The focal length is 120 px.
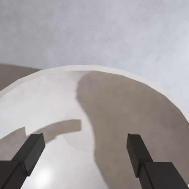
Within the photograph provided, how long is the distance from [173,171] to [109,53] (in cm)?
10.5

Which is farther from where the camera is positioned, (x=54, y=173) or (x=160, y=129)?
(x=54, y=173)

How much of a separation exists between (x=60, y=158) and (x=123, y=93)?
119mm

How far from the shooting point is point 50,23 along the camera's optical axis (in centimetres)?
11.1

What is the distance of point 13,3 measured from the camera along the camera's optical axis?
4.16 inches

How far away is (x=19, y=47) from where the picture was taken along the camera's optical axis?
11.9 centimetres

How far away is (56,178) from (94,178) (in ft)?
0.156

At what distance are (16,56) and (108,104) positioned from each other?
0.109m

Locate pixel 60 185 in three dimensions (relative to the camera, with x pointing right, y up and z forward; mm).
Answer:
(-42, -112, 146)

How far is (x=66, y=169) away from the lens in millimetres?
155

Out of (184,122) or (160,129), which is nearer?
(184,122)

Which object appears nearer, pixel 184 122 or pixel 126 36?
pixel 184 122

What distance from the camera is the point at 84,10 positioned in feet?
0.350

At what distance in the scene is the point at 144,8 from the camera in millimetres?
106

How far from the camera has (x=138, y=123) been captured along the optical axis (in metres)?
0.132

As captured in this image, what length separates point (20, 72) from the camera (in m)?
0.128

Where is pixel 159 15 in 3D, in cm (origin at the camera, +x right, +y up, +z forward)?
(5.8, 7.2, 10.7)
